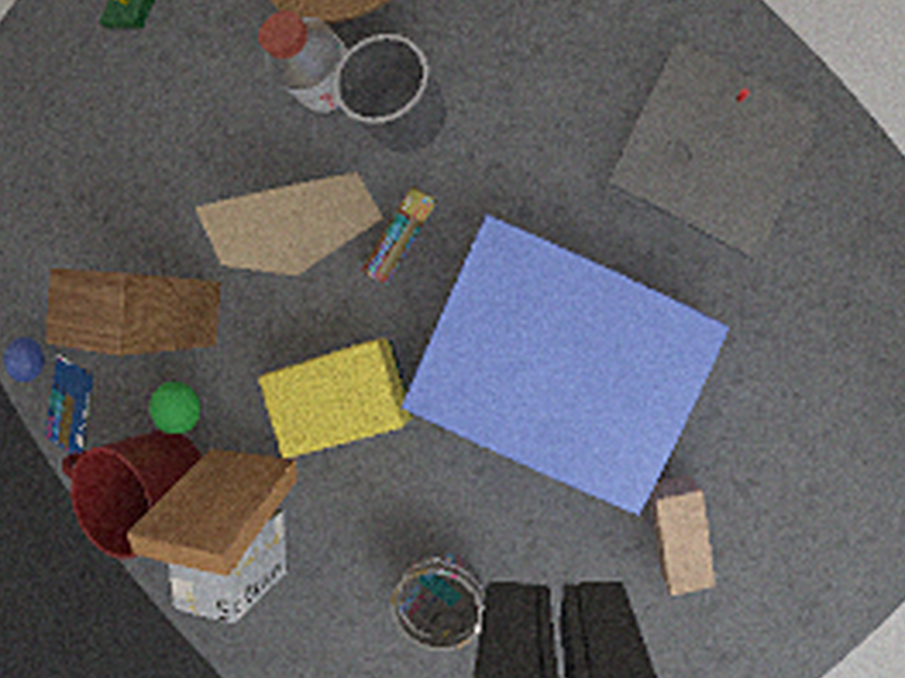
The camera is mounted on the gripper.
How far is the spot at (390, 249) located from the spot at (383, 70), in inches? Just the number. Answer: 5
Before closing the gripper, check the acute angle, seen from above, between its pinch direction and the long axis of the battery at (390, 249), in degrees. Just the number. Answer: 59
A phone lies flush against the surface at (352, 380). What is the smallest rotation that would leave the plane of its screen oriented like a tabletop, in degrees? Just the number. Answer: 0
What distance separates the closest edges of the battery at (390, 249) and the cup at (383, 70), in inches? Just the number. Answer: 1
